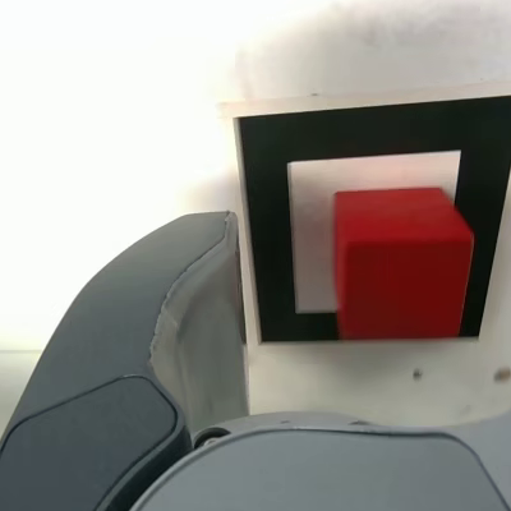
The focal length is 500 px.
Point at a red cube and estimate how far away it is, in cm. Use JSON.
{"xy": [404, 243], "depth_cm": 15.5}
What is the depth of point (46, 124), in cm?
18.8
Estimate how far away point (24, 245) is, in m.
0.219
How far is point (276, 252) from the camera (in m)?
0.208
